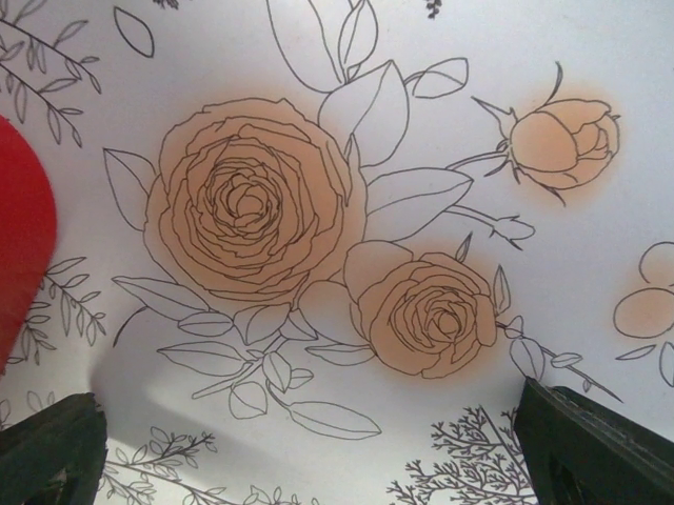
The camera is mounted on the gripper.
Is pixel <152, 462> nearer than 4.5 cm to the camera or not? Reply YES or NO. NO.
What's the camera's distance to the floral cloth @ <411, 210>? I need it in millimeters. Approx. 85 mm.
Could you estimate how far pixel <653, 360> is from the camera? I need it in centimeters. Approx. 9.5 cm.
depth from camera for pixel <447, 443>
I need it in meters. Approx. 0.100 m.
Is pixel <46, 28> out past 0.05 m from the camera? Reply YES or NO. YES.
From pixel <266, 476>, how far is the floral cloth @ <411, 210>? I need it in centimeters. Approx. 6.7 cm.
